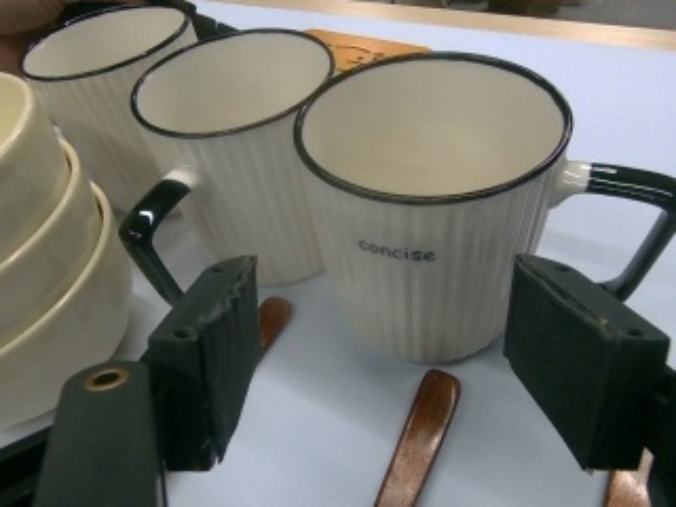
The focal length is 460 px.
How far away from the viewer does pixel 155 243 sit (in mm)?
268

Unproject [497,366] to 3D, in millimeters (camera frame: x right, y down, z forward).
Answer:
(67, 47, 191)

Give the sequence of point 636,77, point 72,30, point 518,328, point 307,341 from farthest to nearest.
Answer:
1. point 636,77
2. point 72,30
3. point 307,341
4. point 518,328

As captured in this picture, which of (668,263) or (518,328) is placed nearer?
(518,328)

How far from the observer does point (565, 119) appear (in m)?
0.142

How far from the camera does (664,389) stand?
68 mm

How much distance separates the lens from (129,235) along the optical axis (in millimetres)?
158

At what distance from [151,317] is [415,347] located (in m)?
0.134

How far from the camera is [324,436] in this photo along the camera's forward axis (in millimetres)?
181

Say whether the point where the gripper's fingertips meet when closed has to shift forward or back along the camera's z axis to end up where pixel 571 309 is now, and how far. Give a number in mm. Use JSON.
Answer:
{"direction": "back", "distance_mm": 35}

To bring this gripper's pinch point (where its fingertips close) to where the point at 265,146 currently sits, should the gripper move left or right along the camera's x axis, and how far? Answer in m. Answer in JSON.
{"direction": "left", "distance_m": 0.036}

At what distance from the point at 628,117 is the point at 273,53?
22.9cm

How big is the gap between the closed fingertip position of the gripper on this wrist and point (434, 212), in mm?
29

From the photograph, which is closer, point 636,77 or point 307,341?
point 307,341

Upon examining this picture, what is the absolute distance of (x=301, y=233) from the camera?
20.4 centimetres

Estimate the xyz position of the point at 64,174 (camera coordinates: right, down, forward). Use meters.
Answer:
(-0.100, -0.029, 0.167)

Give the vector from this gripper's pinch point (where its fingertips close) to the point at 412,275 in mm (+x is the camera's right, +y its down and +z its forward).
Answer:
(14, -2, 35)

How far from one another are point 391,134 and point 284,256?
73mm

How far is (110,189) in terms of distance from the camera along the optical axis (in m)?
0.265

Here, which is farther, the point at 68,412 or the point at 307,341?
the point at 307,341

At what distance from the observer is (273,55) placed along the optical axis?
223 millimetres

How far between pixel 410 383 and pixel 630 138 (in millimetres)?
213

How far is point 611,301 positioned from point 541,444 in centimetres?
11.5

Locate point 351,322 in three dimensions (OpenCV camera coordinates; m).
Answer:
(0.006, 0.029, 0.193)

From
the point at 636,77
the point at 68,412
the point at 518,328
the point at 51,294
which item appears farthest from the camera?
the point at 636,77

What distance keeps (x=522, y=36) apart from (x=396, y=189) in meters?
0.252

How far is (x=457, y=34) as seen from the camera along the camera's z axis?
0.398 meters
